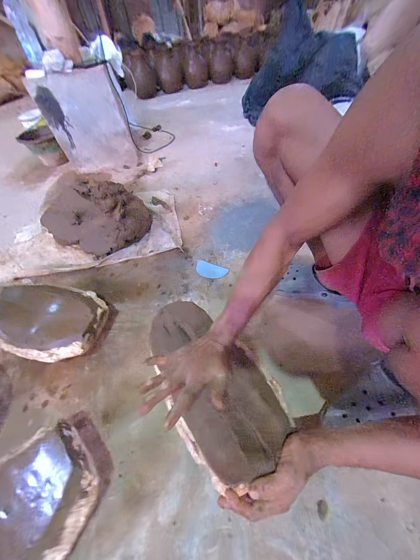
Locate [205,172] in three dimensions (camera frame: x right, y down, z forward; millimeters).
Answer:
(-23, -572, 1111)

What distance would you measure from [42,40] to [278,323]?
63.07 inches

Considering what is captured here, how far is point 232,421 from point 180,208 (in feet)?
2.707

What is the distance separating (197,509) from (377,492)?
1.056 feet

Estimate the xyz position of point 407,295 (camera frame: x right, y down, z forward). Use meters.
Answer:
(0.366, 0.029, 0.385)

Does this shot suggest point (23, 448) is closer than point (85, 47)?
Yes

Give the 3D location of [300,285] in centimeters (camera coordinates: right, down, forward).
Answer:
(24.9, 1.6, 57.6)

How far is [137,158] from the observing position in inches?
50.31

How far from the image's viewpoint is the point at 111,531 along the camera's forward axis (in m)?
0.366

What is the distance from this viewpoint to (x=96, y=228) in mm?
766

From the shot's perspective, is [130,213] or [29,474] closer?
[29,474]

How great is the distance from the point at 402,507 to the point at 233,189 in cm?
105.3

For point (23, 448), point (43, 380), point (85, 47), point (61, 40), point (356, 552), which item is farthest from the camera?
point (85, 47)

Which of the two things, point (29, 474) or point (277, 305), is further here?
point (277, 305)

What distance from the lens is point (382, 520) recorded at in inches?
13.93

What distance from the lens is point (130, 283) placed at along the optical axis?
27.58 inches

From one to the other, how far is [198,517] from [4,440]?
449mm

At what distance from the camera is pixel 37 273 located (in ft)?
2.492

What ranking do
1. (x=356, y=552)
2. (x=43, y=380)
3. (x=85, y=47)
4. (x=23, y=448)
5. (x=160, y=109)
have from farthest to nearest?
(x=160, y=109)
(x=85, y=47)
(x=43, y=380)
(x=23, y=448)
(x=356, y=552)

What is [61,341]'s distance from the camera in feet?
1.671

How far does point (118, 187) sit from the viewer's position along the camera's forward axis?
2.465ft

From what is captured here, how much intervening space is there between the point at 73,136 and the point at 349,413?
1579 mm

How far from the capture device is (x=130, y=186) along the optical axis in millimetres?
1080
